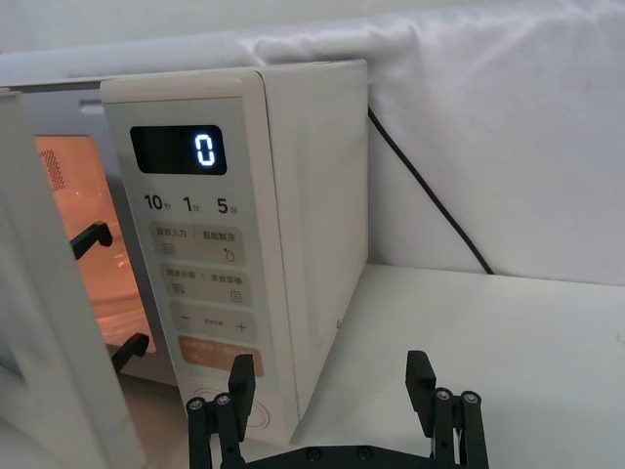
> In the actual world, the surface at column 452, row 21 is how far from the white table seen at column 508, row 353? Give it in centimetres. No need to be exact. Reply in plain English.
The white table seen at column 508, row 353 lies at a distance from the surface at column 452, row 21 of about 33 centimetres.
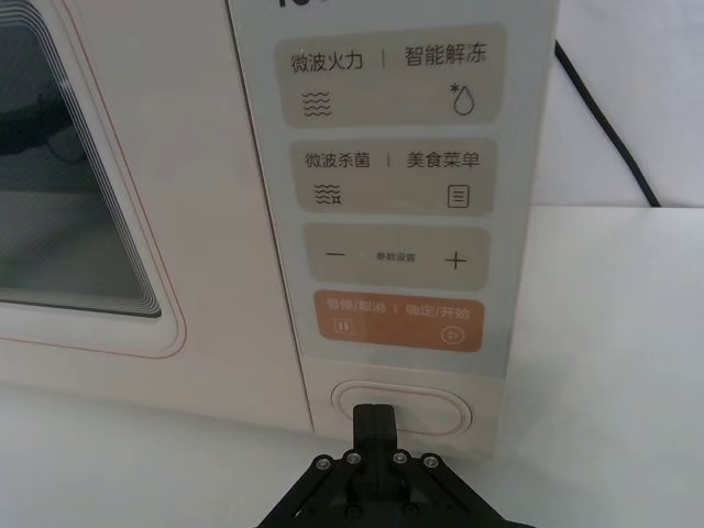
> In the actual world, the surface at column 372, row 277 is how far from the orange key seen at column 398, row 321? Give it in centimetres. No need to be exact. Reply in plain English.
The orange key seen at column 398, row 321 lies at a distance from the surface at column 372, row 277 of about 2 centimetres.
